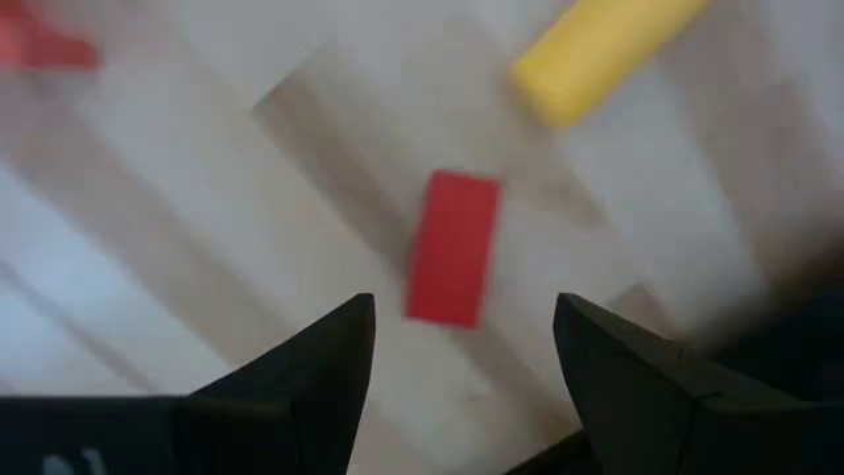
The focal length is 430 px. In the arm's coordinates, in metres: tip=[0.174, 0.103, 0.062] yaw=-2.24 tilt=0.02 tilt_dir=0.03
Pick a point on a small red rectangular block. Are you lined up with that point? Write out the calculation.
Small red rectangular block: pixel (451, 247)
Spot straight below the gripper: (456, 227)
Gap right in the picture ~ -0.002 m
Gap up in the picture ~ -0.008 m
Picture right, in the arm's axes = (cos(yaw), sin(yaw)) = (cos(-2.24), sin(-2.24)) = (-0.620, -0.784)
Picture up, in the arm's axes = (-sin(yaw), cos(yaw)) = (0.784, -0.620)
Move = gap right * picture right + gap up * picture up = -0.002 * (-0.620, -0.784) + (-0.008) * (0.784, -0.620) = (-0.005, 0.007) m
New position = tip + move = (0.174, 0.103) + (-0.005, 0.007) = (0.169, 0.110) m
Length of the move = sqrt((-0.005)**2 + 0.007**2) = 0.009 m
Lined up (within 0.02 m)? 0.009 < 0.02, so yes
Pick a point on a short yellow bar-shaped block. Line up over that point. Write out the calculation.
Short yellow bar-shaped block: pixel (609, 54)
Spot straight below the gripper: (456, 227)
Gap right in the picture ~ 0.046 m
Gap up in the picture ~ 0.064 m
Picture right, in the arm's axes = (cos(yaw), sin(yaw)) = (cos(-2.24), sin(-2.24)) = (-0.620, -0.784)
Picture up, in the arm's axes = (-sin(yaw), cos(yaw)) = (0.784, -0.620)
Move = gap right * picture right + gap up * picture up = 0.046 * (-0.620, -0.784) + 0.064 * (0.784, -0.620) = (0.022, -0.076) m
New position = tip + move = (0.174, 0.103) + (0.022, -0.076) = (0.196, 0.027) m
Length of the move = sqrt(0.022**2 + (-0.076)**2) = 0.079 m
Lined up already (within 0.02 m)? 0.079 >= 0.02, so no
